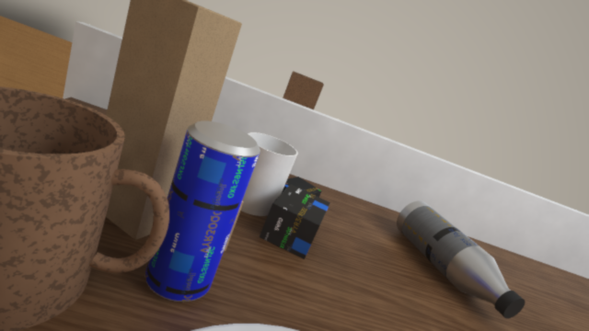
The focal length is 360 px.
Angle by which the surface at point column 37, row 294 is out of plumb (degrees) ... 2
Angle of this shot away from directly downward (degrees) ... 72
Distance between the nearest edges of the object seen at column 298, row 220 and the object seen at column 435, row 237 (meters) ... 0.154
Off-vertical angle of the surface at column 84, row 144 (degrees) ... 0
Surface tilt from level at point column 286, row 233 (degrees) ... 90
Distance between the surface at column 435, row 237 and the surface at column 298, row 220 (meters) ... 0.218
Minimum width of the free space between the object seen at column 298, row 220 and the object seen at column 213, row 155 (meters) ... 0.095
